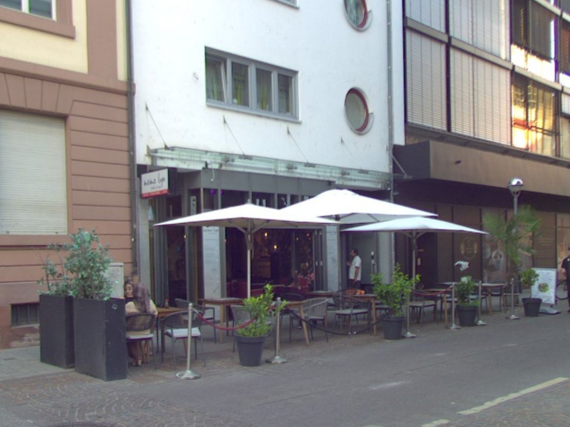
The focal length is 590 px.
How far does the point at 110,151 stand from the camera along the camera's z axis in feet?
37.0

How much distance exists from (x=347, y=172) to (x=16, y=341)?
31.4ft

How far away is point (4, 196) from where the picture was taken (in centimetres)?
1004

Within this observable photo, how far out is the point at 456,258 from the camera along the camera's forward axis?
19775 mm

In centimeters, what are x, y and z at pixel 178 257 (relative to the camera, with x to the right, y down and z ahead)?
(-264, 107, 1431)

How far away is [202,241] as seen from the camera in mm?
14323

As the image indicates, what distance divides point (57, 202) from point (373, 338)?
20.8 ft

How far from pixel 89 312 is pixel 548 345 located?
7496 mm

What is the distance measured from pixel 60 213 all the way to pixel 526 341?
341 inches

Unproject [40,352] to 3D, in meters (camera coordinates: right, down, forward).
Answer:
(-4.15, 2.28, 9.58)

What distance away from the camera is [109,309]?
721 cm

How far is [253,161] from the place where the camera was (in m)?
13.9

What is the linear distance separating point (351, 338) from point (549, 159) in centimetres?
1809

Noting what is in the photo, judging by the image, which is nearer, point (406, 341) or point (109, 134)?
point (406, 341)

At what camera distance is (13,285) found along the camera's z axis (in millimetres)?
9743

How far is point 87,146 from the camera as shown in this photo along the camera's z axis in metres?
10.9

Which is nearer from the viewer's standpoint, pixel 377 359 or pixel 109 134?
pixel 377 359

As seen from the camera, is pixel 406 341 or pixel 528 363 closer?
pixel 528 363

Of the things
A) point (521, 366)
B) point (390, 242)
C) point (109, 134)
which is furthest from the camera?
point (390, 242)

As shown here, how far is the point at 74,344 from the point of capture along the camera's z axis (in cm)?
786

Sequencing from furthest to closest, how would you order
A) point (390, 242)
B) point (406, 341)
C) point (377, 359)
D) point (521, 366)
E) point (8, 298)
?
point (390, 242), point (406, 341), point (8, 298), point (377, 359), point (521, 366)

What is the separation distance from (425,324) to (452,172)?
608cm

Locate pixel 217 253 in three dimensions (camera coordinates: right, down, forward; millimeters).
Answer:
(-1508, 856, 12953)
